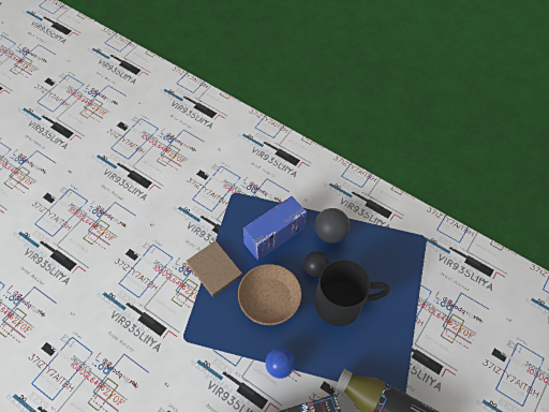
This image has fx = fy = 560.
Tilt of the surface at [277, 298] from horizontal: 0 degrees
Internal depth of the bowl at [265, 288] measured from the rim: 20 mm
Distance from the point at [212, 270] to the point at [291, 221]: 145 mm
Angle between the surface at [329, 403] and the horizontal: 0 degrees
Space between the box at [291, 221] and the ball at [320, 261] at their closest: 47 mm
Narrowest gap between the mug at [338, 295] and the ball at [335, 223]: 57 mm
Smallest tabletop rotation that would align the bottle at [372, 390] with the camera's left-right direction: 29 degrees
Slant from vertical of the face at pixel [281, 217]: 90 degrees
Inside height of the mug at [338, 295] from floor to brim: 84 mm
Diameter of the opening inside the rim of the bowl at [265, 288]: 93 mm
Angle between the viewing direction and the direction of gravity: 29 degrees
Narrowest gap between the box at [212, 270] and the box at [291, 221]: 35 mm
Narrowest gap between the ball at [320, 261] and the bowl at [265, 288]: 22 mm
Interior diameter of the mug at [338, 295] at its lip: 70 mm
